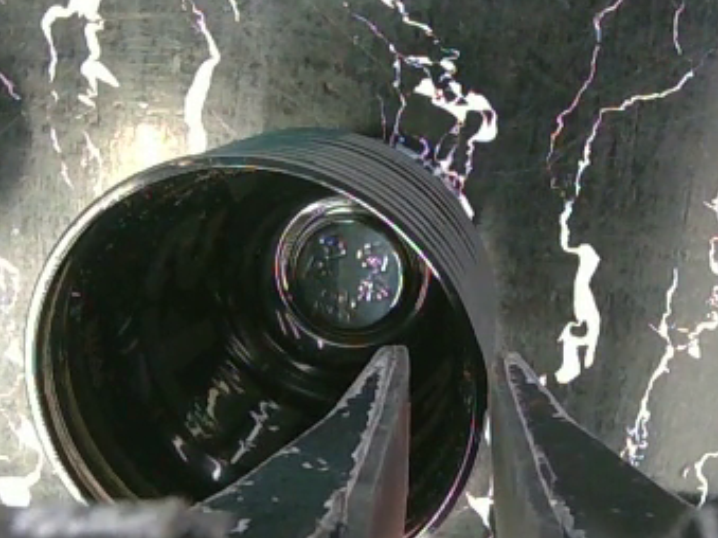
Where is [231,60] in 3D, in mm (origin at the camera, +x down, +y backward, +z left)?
(-72, -292, 43)

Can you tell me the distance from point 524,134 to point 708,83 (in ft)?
0.21

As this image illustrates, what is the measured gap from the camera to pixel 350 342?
0.25 meters

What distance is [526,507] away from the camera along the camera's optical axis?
81 mm

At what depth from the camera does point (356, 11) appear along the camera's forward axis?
28.0cm

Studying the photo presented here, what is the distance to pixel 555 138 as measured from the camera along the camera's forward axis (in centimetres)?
27.9

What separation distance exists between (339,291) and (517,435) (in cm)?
15.8

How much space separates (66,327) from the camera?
0.17 m

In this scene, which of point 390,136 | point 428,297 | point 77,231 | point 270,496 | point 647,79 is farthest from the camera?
point 390,136

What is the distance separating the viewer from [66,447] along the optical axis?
0.560 ft

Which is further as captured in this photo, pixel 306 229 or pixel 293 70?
pixel 293 70

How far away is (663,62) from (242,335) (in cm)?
16.2

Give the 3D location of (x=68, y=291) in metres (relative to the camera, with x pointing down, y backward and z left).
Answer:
(0.004, -0.167, 0.055)

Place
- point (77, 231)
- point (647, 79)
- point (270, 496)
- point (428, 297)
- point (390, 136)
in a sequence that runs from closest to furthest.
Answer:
point (270, 496)
point (77, 231)
point (428, 297)
point (647, 79)
point (390, 136)

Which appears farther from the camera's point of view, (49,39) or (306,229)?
(49,39)

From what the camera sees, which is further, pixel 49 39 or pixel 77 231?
pixel 49 39

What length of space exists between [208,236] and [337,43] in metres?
0.10

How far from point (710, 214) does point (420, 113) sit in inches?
4.20

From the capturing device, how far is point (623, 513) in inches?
2.93

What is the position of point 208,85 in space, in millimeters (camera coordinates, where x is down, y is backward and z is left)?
(-64, -296, 52)

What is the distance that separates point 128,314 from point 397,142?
13.0 centimetres

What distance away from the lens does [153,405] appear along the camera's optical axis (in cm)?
19.3

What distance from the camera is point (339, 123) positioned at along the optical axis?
29.1 cm
